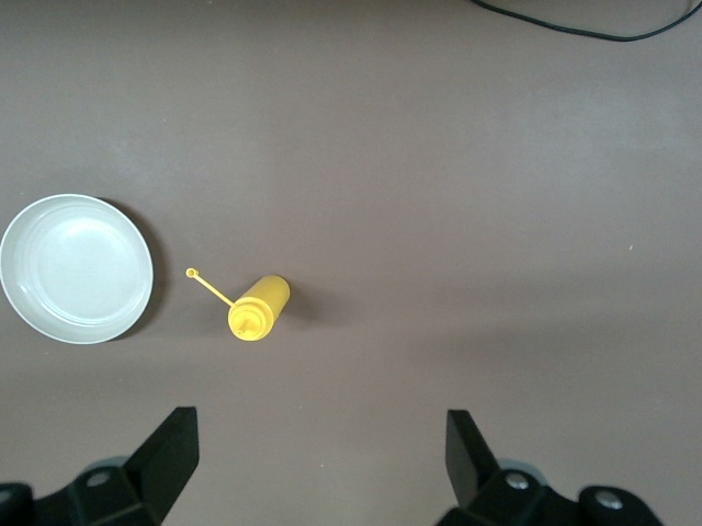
> So how far away from us is point 618,135 in this picture (centimetres)?
Around 55.7 centimetres.
> how about point 680,430, is it farther than 30 centimetres from the camera
yep
> What is the Euclidean distance between point 659,437 and point 524,258 (centimetres)?
roughly 34.6 centimetres
> What's the z-distance of point 489,312 from the camera (centimetres)?
Maybe 58.9 centimetres.
> Any idea how far point 680,430 is from point 451,318 (centimetres)?
About 38.6 centimetres, straight-line.
> For this image, determine the depth of point 524,258. Answer in centimetres.
57.9 centimetres, roughly.
